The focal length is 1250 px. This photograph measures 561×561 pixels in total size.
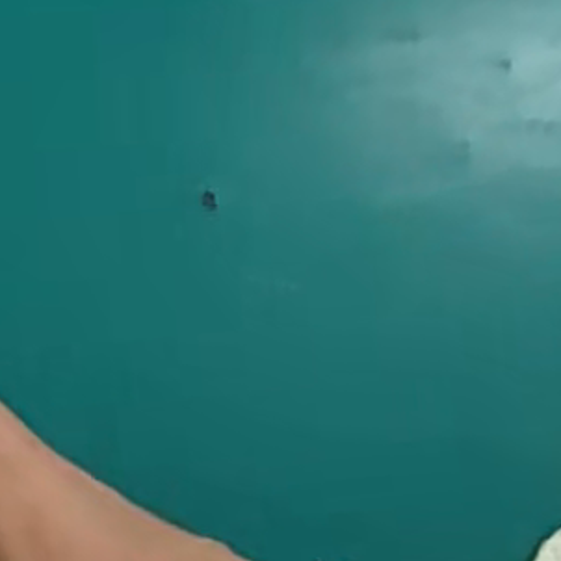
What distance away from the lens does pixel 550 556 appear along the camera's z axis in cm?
45.7

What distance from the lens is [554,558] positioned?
457 millimetres

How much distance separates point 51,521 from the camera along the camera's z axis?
0.316 meters

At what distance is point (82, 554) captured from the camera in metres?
0.316
